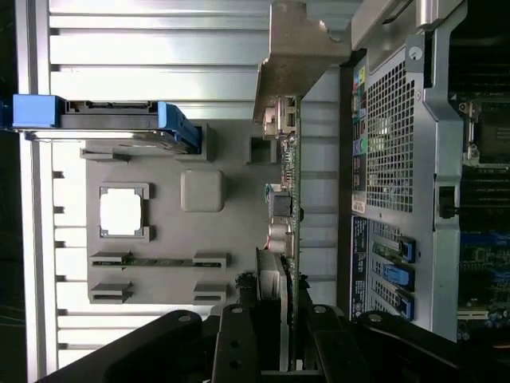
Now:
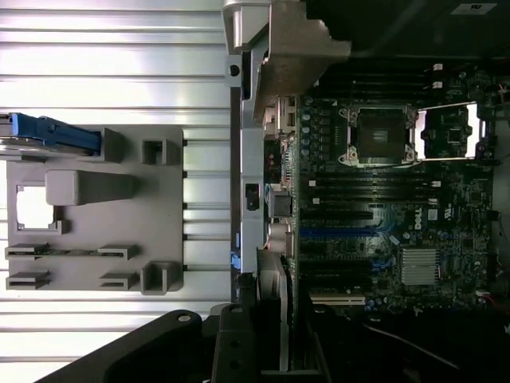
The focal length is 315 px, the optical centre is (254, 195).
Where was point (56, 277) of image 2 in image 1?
[143, 289]
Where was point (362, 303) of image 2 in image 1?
[484, 318]
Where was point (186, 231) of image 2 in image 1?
hidden
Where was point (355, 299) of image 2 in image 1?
[477, 313]
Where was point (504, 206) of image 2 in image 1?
out of view
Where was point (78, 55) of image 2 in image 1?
[165, 42]
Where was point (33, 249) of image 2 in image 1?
[120, 258]
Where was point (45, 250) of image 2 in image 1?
[129, 259]
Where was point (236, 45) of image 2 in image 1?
[422, 22]
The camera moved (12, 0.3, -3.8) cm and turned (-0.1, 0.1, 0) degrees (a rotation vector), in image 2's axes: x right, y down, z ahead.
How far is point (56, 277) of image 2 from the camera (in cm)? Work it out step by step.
Match in image 1: (143, 289)
Lens distortion: small
Corrected for the turn = (143, 289) rotated by (0.1, -0.1, 0) degrees = (142, 288)
Parallax in x = 142 - 56 = 86 px
Pixels from centre = 142 - 254 = -112 px
Depth = (focal length · move right - pixels from centre · move ahead) / parallax = (315 · 12 - (-112) · (-3.8)) / 86 = (3780 - 425.6) / 86 = 3354.4 / 86 = 39.0 cm
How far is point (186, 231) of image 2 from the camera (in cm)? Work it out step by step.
Match in image 1: hidden, so can't triangulate
Depth ≈ 39.9 cm
